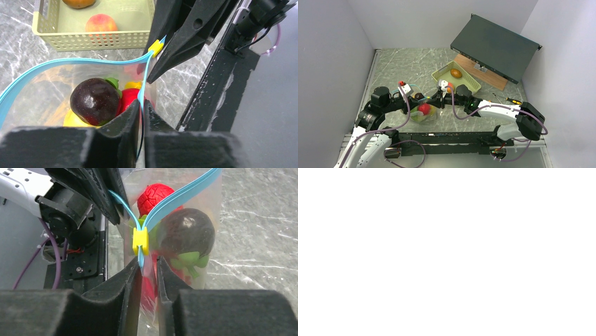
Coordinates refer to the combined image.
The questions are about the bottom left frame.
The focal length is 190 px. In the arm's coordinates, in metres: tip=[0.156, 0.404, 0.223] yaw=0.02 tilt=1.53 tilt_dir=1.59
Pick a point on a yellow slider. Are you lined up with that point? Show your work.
Yellow slider: at (140, 240)
Where the gripper would land, going straight down: (149, 259)
Error right in the image: about -0.003 m
Error up in the image: about 0.003 m
Image right, in the arm's axes = (cos(yaw), sin(yaw)) = (cos(0.02), sin(0.02)) = (1.000, 0.020)
Image up, in the arm's axes = (-sin(yaw), cos(yaw)) = (-0.020, 1.000)
Move = error right * image right + error up * image up = -0.003 * (1.000, 0.020) + 0.003 * (-0.020, 1.000) = (-0.003, 0.003) m
Goal = tip + move = (0.156, 0.404) + (-0.003, 0.003) = (0.153, 0.407) m
Length of the move = sqrt((-0.003)^2 + 0.003^2) = 0.004 m
Lined up (within 0.02 m)? 0.004 < 0.02, so yes
